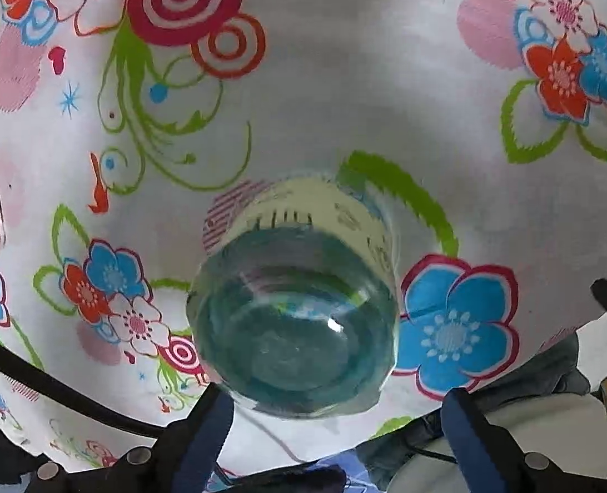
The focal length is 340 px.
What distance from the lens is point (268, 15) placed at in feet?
0.37

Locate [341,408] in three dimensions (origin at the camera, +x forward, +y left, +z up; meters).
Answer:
(0.093, -0.011, -0.048)

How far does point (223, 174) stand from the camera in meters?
0.14

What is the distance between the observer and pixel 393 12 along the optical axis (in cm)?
10.7

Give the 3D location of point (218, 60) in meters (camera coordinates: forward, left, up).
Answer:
(0.121, 0.035, 0.076)

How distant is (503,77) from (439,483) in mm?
368

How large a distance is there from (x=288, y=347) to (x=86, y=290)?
0.15 metres

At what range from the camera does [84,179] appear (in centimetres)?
14.5

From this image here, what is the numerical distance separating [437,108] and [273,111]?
6.4 centimetres

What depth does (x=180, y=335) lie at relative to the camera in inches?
6.91

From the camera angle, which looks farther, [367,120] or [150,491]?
[367,120]

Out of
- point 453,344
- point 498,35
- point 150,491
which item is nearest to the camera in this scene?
point 150,491

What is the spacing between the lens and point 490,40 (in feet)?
0.34

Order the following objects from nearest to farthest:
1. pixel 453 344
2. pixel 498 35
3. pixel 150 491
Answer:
pixel 150 491
pixel 498 35
pixel 453 344

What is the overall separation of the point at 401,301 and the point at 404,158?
0.07m

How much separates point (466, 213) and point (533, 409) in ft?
0.99

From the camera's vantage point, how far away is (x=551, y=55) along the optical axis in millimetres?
102

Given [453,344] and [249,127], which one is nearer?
[249,127]

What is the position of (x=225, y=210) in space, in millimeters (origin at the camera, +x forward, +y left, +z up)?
(146, 34, 16)

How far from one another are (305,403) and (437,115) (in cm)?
11.5

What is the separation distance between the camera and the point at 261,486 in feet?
2.25

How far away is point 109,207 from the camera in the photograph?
0.15 metres
